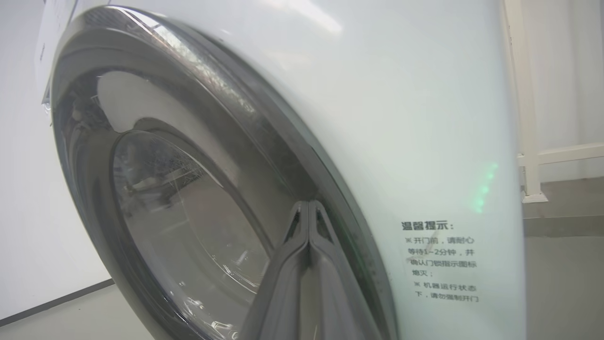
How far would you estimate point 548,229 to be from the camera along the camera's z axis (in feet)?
2.226

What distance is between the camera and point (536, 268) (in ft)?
1.995

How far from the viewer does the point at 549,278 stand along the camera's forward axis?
0.566m

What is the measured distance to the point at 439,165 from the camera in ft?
0.308

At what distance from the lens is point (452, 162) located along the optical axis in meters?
0.094

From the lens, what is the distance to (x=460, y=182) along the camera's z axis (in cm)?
9.1

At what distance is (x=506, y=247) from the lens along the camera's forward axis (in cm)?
9.3

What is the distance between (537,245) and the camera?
68.1 centimetres

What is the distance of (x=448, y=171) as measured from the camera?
0.307ft

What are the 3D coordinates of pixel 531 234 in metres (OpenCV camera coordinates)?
(0.747, 0.149, 0.710)
